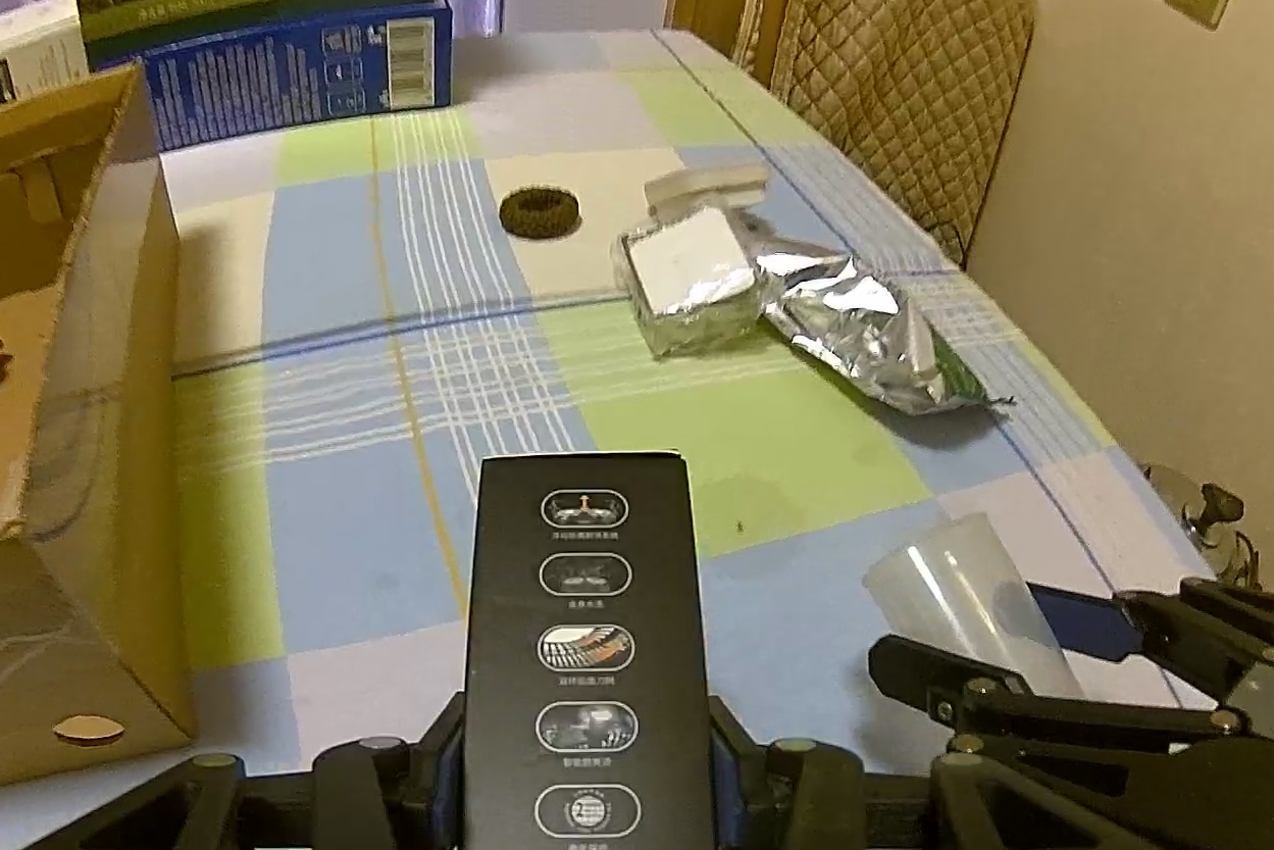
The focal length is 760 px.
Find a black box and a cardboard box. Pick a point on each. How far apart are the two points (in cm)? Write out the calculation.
Black box: at (587, 683), depth ≈ 12.9 cm
Cardboard box: at (365, 61), depth ≈ 48.4 cm
Gap across the image ≈ 41.6 cm
Depth gap = 48.4 − 12.9 = 35.5 cm
Distance = √(gap across the image² + depth gap²) = √(41.6² + 35.5²) = 54.7 cm
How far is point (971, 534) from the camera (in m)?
0.215
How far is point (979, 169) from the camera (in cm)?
87.6
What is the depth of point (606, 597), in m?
0.138
